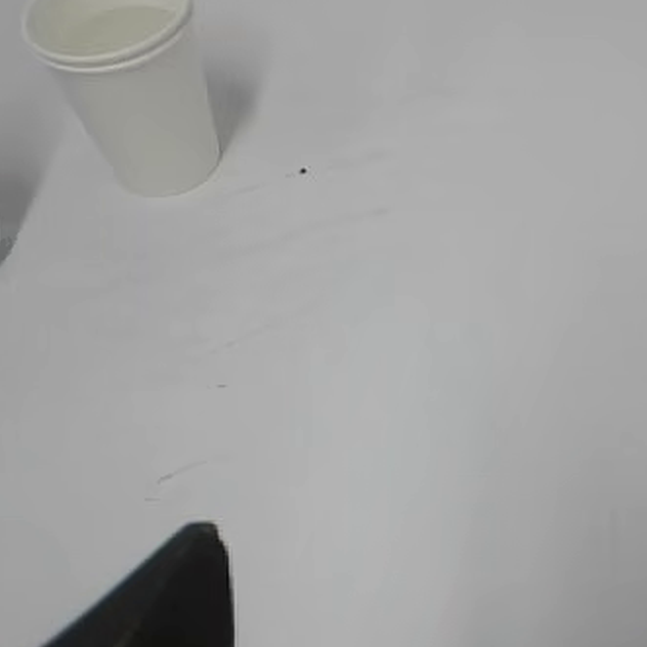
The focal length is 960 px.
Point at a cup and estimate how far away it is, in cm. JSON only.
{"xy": [131, 75], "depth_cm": 40.3}
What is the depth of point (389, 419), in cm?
39.0
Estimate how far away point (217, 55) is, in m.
0.532
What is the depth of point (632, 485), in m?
0.367
